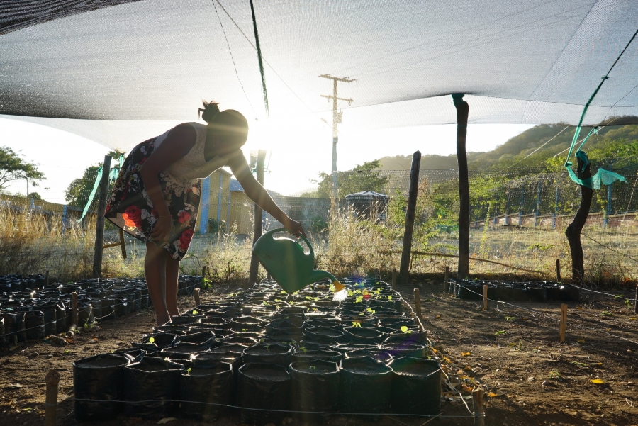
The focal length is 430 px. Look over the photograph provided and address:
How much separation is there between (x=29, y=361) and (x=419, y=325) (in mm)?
2348

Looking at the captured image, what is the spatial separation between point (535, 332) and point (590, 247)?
451 centimetres

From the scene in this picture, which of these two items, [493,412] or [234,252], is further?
[234,252]

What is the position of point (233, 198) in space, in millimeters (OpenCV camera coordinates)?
(-3683, -642, 18469)

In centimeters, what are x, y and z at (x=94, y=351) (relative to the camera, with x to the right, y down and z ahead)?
(-142, 87, 270)

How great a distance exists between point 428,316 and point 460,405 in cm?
215

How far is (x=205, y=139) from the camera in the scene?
235 cm

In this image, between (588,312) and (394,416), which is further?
(588,312)

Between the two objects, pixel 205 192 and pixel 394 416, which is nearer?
pixel 394 416

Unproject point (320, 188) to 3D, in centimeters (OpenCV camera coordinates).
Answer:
(5, -113, 1956)

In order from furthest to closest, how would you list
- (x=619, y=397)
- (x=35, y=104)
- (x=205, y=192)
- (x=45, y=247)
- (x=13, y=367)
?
1. (x=205, y=192)
2. (x=45, y=247)
3. (x=35, y=104)
4. (x=13, y=367)
5. (x=619, y=397)

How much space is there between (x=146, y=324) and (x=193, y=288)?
1.78 metres

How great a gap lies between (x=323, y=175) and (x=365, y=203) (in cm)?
914

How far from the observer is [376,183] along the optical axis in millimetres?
8297

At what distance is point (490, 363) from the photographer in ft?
8.27

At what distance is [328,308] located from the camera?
3025 mm

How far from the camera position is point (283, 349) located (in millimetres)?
2023

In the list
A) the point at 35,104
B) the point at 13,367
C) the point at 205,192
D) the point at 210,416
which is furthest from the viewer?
the point at 205,192

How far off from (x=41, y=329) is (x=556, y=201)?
7141 millimetres

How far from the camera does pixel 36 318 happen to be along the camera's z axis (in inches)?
119

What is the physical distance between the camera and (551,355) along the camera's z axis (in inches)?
105

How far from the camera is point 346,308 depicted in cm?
297

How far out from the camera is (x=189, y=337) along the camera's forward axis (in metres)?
2.20
